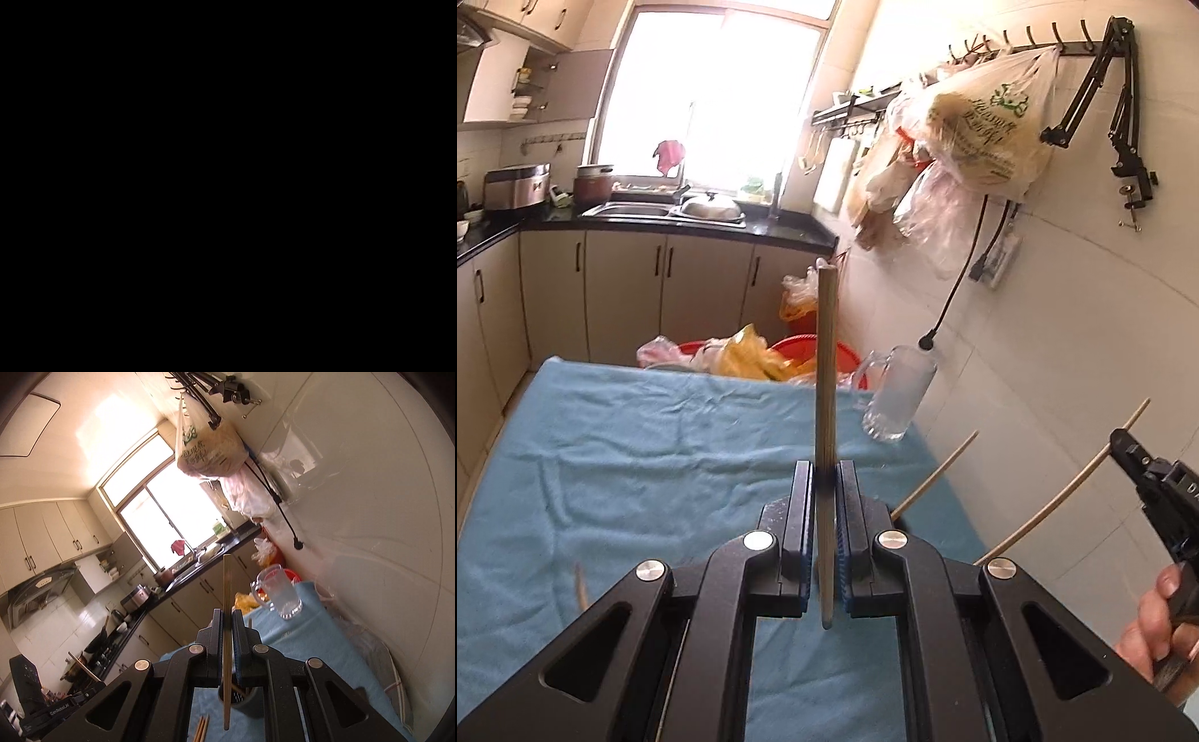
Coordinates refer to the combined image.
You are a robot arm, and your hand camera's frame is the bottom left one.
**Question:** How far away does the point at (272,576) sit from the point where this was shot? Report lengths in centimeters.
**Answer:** 47.5 centimeters

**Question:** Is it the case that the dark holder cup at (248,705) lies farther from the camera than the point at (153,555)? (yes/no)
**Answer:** no

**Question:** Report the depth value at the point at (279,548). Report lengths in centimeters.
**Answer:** 125.9 centimeters

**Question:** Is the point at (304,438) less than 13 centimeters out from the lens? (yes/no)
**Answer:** no

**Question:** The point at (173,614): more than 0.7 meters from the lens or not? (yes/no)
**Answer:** yes

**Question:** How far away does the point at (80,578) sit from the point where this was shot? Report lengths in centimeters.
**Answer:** 137.8 centimeters

